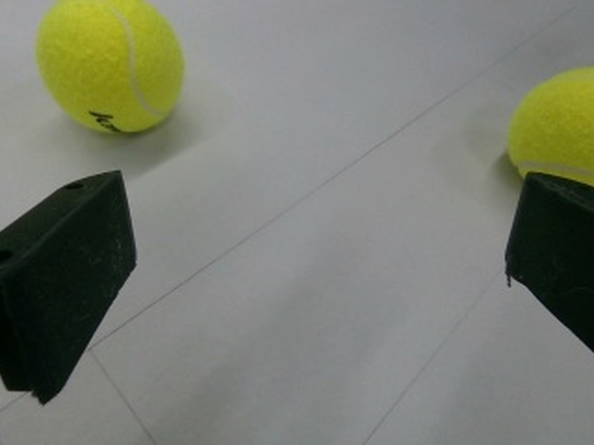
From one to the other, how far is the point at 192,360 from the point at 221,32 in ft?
0.747

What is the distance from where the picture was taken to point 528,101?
0.688 feet

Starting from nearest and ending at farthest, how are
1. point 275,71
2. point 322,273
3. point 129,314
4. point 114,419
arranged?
point 114,419 → point 129,314 → point 322,273 → point 275,71

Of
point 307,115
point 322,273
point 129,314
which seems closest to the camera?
point 129,314

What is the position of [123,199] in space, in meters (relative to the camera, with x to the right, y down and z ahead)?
(-0.038, -0.005, 0.089)

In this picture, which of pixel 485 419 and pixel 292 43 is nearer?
pixel 485 419

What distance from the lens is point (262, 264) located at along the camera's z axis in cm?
17.6

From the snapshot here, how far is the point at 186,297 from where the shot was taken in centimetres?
16.2

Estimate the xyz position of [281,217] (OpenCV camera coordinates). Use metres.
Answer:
(-0.008, -0.002, 0.193)

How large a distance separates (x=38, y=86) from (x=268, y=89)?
0.426ft

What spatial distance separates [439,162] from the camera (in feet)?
0.765

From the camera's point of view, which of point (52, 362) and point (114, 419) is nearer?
point (52, 362)

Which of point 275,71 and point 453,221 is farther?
point 275,71

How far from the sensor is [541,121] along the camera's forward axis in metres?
0.196

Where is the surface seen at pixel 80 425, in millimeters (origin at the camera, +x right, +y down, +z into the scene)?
(-71, 66, 130)

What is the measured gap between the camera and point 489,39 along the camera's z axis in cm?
33.2

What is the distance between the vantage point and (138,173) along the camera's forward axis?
0.196 m

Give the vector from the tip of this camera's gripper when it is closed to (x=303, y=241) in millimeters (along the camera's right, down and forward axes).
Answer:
(-1, 14, 79)

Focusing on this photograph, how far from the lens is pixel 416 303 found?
6.91 inches

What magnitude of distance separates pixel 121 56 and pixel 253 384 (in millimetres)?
144

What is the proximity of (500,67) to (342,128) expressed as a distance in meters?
0.159

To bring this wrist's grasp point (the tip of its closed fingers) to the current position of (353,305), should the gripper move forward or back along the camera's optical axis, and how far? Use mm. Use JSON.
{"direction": "forward", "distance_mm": 63}

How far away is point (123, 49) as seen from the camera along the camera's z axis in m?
0.169

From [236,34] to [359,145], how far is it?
129mm

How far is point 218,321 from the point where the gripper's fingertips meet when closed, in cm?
7.5

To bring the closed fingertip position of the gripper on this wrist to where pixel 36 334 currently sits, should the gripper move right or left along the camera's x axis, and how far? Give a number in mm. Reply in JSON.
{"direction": "left", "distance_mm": 45}

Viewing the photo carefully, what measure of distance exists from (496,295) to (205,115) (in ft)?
0.580
